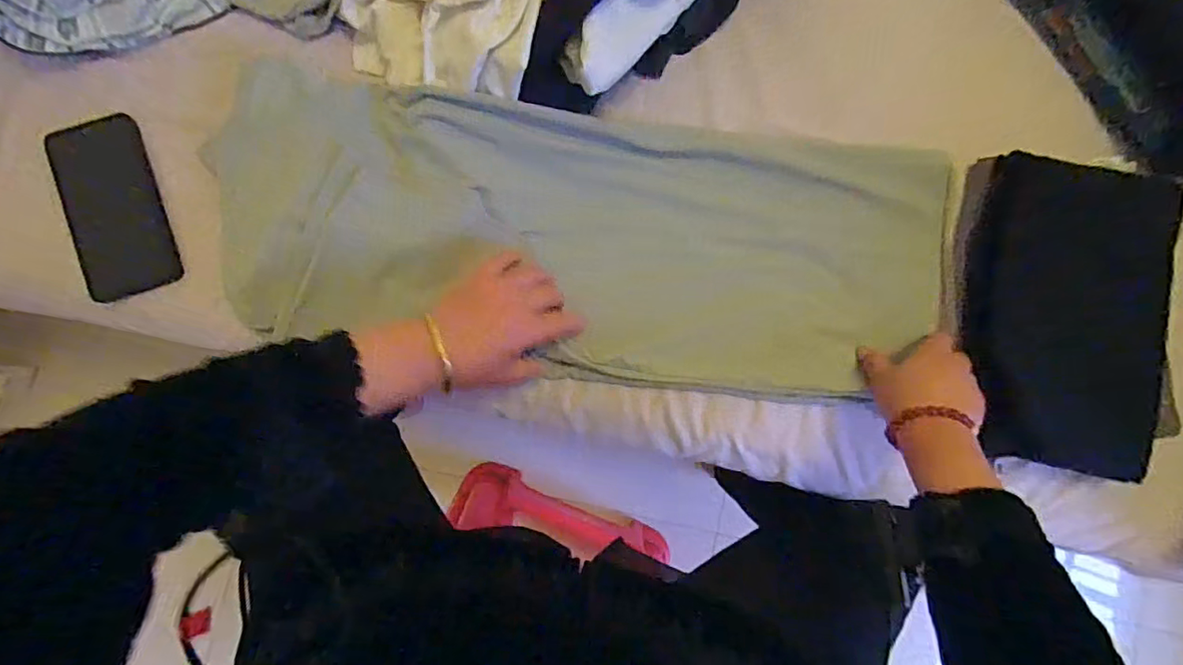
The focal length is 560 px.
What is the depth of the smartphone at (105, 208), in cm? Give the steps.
Opposite edges: (86, 121), (139, 294)
Actual size across the view ≈ 16.3 cm
Size in the image = √((139 - 86)² + (294 - 121)²) = 181 px
Depth = focal length × actual size / size in the image = 560 × 16.3 / 181 = 50.4 cm
